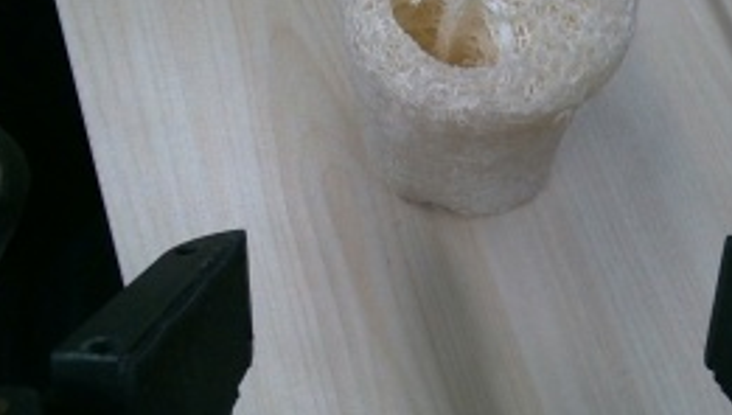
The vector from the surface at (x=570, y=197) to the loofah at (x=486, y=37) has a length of 8.1 centimetres.
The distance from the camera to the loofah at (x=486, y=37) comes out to 11.8 centimetres.
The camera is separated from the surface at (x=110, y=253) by 32.8 centimetres.
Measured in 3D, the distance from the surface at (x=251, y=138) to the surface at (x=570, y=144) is 10.1 centimetres.
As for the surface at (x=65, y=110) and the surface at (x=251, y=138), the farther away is the surface at (x=65, y=110).
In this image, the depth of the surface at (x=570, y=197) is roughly 18.2 centimetres.
